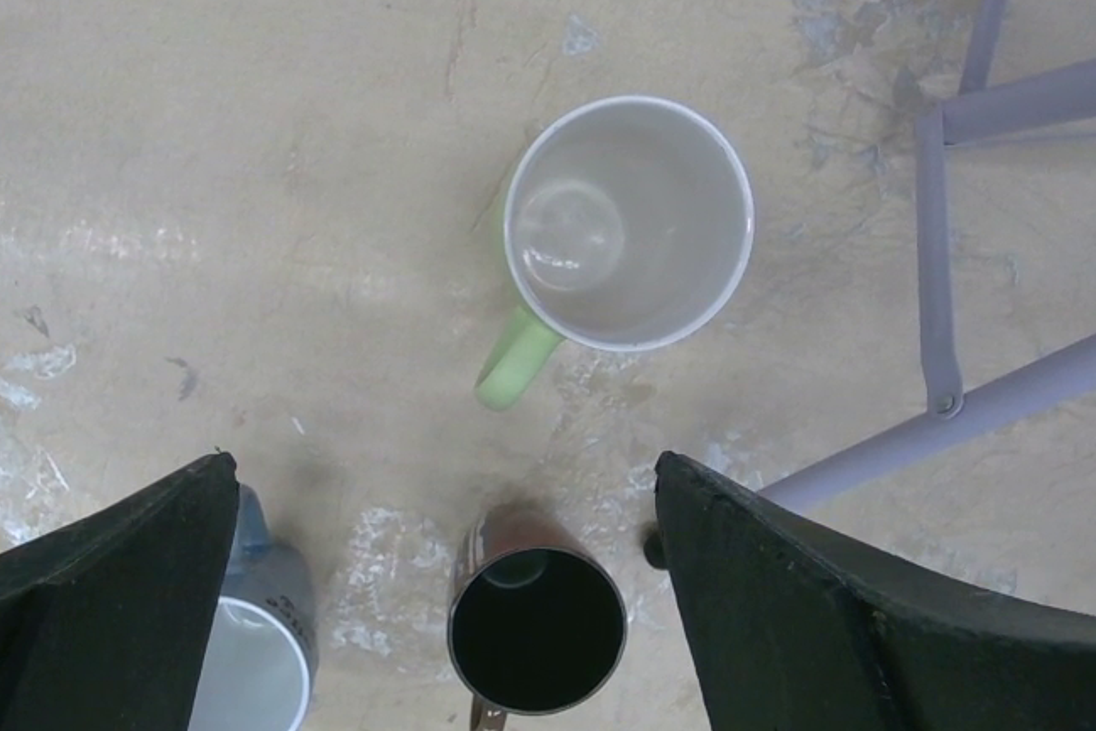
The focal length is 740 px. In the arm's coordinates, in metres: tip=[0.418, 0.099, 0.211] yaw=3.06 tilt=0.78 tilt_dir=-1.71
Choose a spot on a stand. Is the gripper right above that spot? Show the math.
Stand: pixel (1005, 402)
Going straight down, the gripper lands at: (424, 419)
Error right in the picture ≈ 0.170 m
Error up in the picture ≈ 0.016 m
Picture right, in the arm's axes = (cos(yaw), sin(yaw)) = (cos(3.06), sin(3.06)) = (-0.997, 0.082)
Picture up, in the arm's axes = (-sin(yaw), cos(yaw)) = (-0.082, -0.997)
Move = error right * picture right + error up * picture up = 0.170 * (-0.997, 0.082) + 0.016 * (-0.082, -0.997) = (-0.171, -0.002) m
Goal = tip + move = (0.418, 0.099) + (-0.171, -0.002) = (0.247, 0.097) m
Distance to move = sqrt((-0.171)^2 + (-0.002)^2) = 0.171 m
Lined up (within 0.02 m)? 0.171 >= 0.02, so no
